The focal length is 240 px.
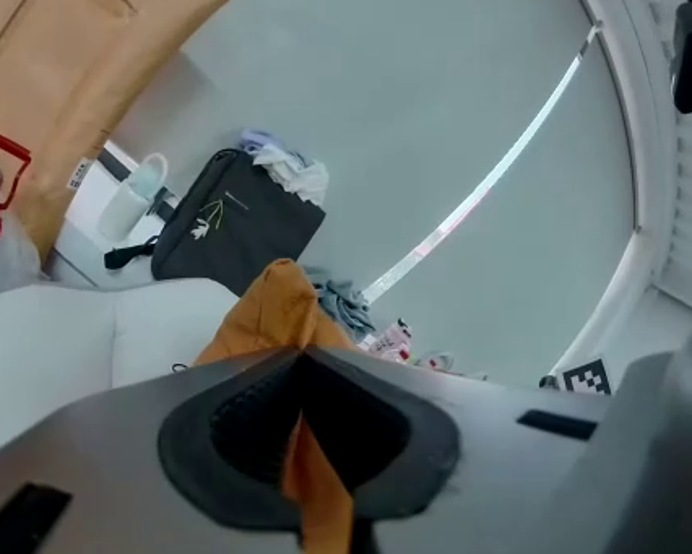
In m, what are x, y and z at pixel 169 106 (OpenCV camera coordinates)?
(-0.433, -0.422, 0.417)

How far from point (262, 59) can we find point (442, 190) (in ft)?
2.305

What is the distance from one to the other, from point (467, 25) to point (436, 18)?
0.132m

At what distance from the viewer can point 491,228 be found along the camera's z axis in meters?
0.960

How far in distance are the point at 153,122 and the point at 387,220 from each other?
75.8cm

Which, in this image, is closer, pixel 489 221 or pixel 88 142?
pixel 88 142

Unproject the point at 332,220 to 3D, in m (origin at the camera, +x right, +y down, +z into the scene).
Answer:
(-0.040, -0.174, 0.743)

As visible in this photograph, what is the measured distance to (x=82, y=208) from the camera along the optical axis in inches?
13.07

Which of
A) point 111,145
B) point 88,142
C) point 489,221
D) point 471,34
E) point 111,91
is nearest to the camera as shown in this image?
point 111,91

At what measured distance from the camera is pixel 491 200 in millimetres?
898

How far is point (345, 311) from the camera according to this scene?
2.540 feet

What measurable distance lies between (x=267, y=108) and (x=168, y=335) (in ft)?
1.890

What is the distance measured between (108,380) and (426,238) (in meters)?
0.934

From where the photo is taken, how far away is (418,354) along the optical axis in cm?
115.2

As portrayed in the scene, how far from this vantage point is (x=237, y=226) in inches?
19.91

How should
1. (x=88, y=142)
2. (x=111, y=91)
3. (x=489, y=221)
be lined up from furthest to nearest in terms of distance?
(x=489, y=221) → (x=88, y=142) → (x=111, y=91)

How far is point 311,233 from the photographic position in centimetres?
62.7

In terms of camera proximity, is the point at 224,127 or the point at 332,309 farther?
the point at 332,309

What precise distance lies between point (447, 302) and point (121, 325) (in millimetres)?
1089

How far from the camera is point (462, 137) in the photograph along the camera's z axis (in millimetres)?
737

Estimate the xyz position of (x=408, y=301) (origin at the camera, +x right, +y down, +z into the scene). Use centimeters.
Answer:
(24.5, 9.8, 99.1)

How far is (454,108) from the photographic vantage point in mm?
677

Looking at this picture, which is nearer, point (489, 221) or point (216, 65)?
point (216, 65)
